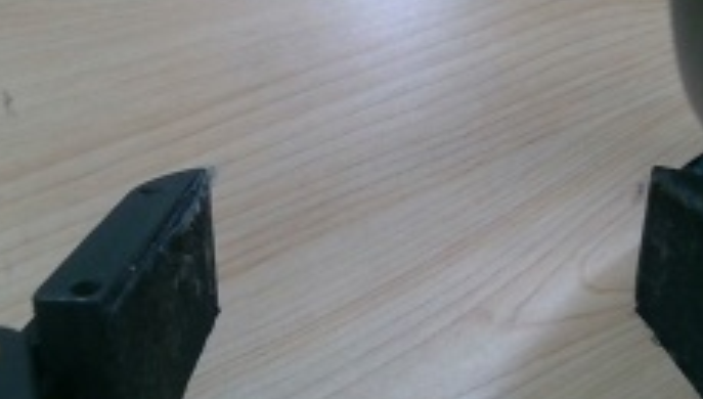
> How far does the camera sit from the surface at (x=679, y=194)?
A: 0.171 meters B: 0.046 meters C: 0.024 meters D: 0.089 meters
D
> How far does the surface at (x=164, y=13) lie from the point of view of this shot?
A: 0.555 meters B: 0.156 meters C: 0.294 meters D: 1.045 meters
C
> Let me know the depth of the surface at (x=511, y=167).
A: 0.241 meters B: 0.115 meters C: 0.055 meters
A
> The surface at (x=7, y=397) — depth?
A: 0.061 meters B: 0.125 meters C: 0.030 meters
A
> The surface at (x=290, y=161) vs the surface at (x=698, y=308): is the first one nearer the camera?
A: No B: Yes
A
